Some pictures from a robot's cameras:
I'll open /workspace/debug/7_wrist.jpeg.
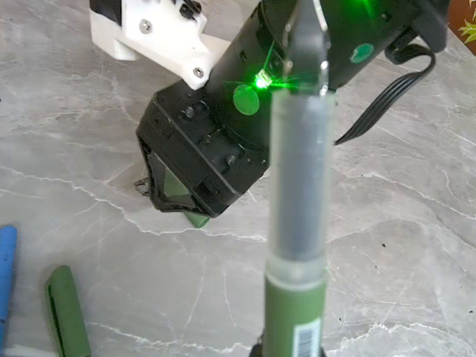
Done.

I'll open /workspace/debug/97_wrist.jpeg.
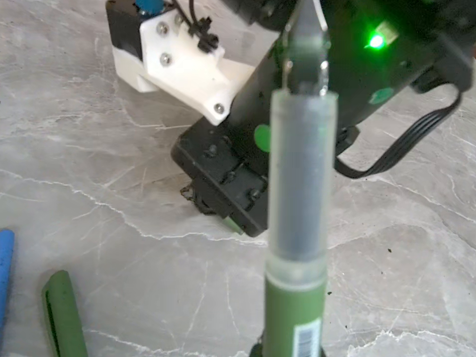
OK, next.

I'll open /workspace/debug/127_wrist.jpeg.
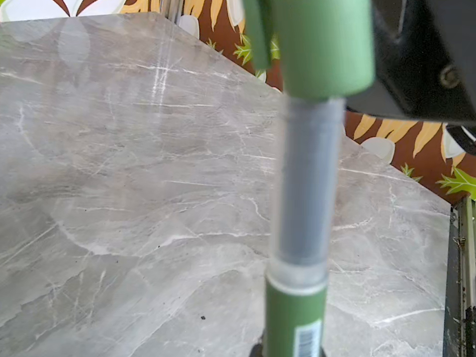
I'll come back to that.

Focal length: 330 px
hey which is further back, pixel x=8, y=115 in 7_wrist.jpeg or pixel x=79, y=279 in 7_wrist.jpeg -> pixel x=8, y=115 in 7_wrist.jpeg
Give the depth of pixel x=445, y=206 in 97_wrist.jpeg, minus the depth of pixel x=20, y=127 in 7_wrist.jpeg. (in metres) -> 0.057
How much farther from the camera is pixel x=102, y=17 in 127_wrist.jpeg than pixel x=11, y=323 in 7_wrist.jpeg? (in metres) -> 0.414
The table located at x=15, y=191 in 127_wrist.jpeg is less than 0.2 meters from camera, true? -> No.
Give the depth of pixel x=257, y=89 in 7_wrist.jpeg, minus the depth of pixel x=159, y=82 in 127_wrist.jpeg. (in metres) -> -0.383
